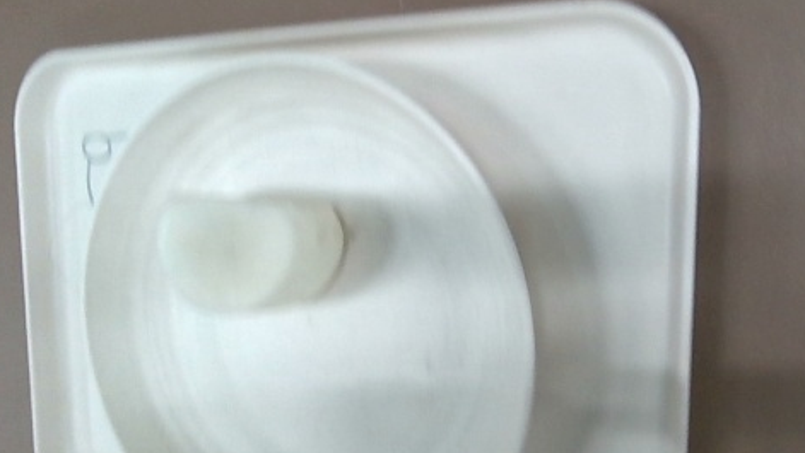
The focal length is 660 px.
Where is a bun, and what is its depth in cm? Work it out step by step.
Position in the image: (255, 252)
Opposite edges: (159, 252), (342, 258)
Apparent size = √((342 - 159)² + (258 - 252)²) = 183 px
Actual size ≈ 6.3 cm
Depth = focal length × actual size / apparent size = 660 × 6.3 / 183 = 22.7 cm
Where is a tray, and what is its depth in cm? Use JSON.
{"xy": [617, 171], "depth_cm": 21.0}
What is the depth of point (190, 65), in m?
0.275
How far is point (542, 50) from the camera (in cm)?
21.6
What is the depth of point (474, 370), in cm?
23.6
